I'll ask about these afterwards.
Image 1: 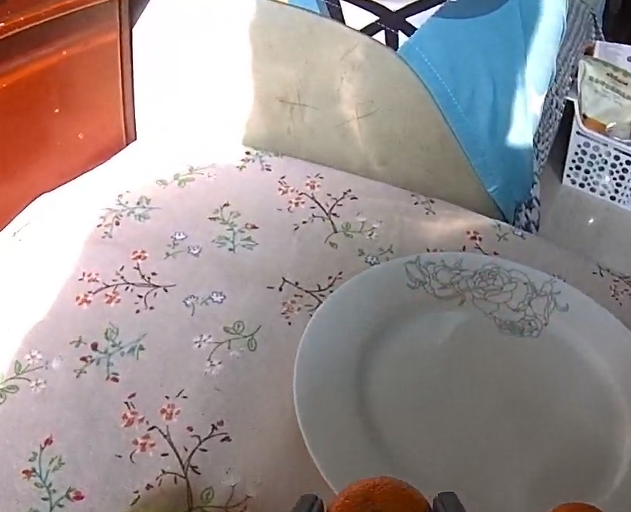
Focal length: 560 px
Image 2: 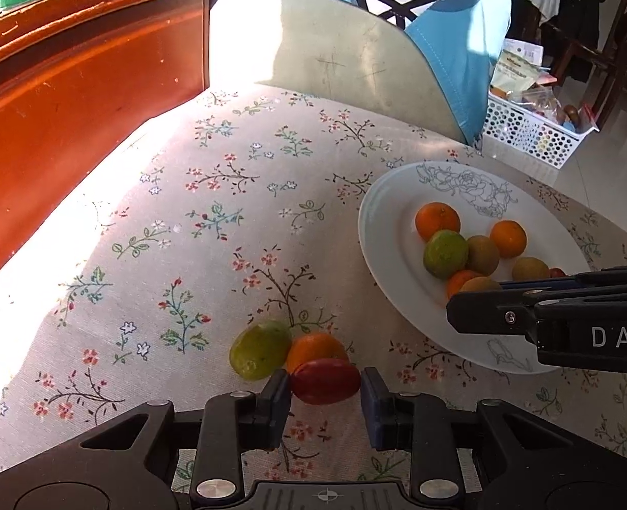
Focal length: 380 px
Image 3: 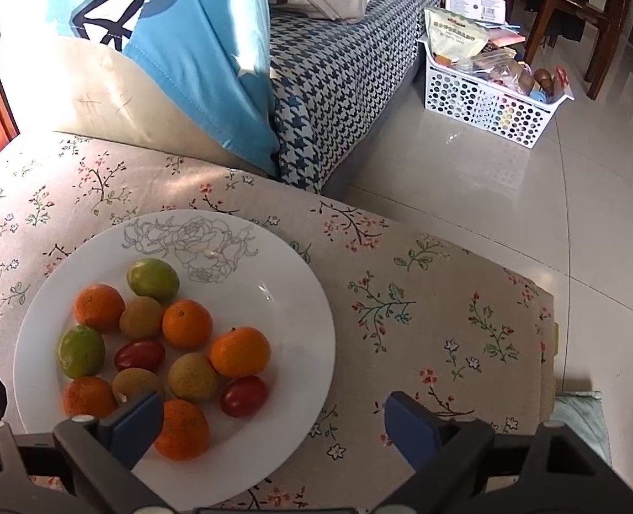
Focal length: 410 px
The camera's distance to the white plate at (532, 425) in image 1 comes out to 9.8 inches.
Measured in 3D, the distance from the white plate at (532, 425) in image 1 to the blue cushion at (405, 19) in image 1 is 10.1 inches.
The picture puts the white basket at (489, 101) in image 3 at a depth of 38.7 inches.
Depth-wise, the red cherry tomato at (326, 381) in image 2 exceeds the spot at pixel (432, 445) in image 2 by 2.6 inches.
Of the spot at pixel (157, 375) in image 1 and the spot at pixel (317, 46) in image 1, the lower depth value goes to the spot at pixel (157, 375) in image 1.
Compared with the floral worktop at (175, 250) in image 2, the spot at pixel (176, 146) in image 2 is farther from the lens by 3.0 inches.
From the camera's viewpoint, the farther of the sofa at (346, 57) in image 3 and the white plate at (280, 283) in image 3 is the sofa.
